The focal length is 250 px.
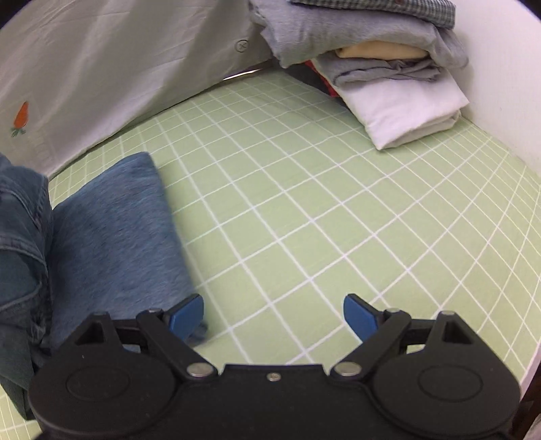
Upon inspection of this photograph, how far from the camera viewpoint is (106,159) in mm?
339

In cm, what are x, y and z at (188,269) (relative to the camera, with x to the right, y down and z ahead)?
(-7.8, 3.3, 21.7)

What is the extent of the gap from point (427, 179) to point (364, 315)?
24.0 cm

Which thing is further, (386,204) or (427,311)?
(386,204)

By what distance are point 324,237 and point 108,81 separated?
16.88 inches

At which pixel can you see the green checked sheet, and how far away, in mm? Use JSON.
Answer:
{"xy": [304, 220], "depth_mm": 240}

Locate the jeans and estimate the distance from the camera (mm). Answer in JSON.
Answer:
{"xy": [112, 237], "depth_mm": 228}

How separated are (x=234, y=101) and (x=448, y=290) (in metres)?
0.42

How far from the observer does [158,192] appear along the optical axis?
0.26 metres

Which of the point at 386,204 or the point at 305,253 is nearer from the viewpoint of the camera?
the point at 305,253

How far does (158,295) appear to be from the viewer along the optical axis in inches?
7.55

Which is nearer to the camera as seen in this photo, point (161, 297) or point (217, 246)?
point (161, 297)

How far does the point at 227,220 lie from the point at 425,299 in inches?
7.84

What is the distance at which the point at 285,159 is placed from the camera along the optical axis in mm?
293

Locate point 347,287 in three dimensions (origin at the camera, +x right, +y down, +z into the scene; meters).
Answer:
(0.059, 0.045, 0.198)

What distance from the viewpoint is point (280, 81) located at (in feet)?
1.45

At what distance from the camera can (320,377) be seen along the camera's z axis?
0.05m

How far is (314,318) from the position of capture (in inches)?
7.32

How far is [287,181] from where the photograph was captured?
0.891 feet
